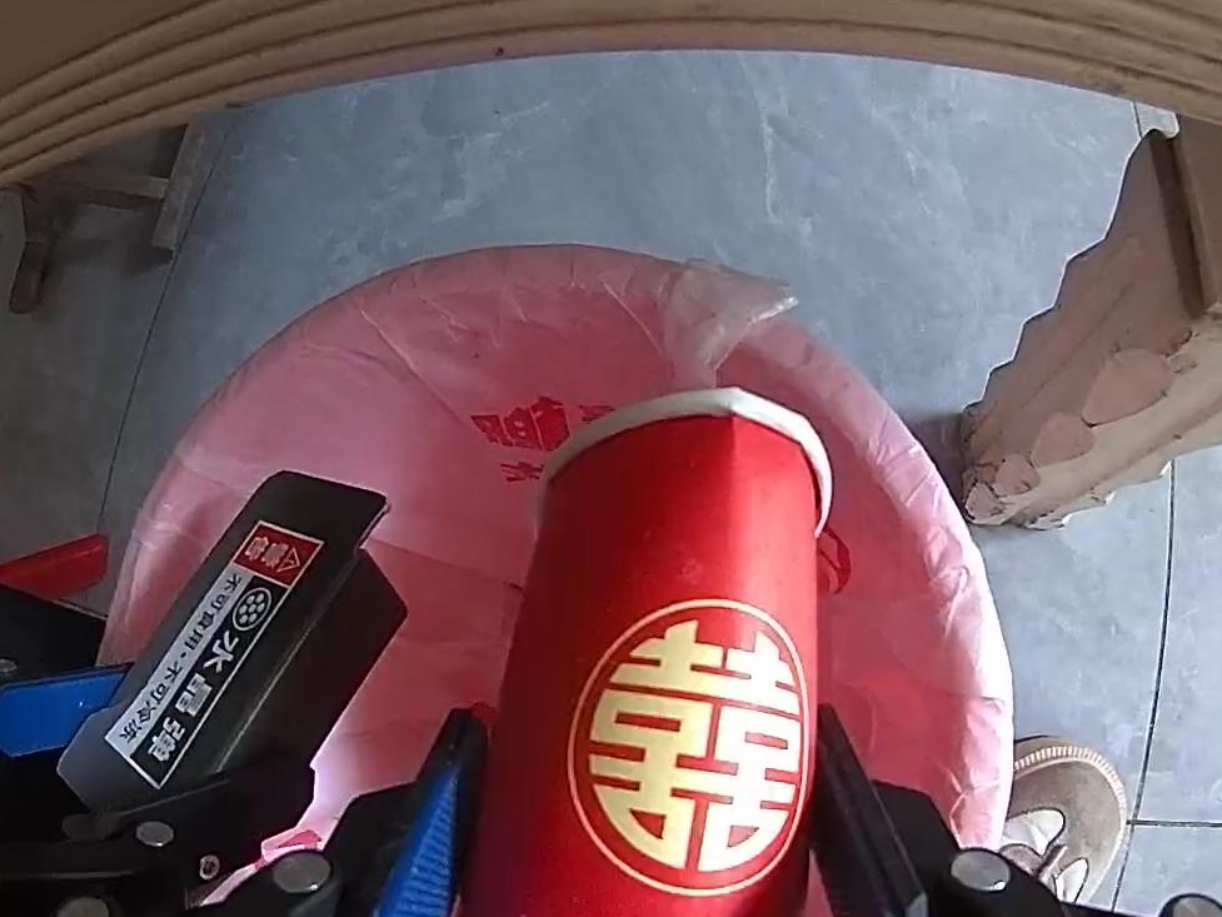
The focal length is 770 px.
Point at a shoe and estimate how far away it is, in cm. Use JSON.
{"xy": [1070, 803], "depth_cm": 32.5}
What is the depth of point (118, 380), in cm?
56.2
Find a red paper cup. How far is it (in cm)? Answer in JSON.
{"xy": [638, 855], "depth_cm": 8.3}
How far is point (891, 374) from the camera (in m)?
0.451
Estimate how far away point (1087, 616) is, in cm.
40.1
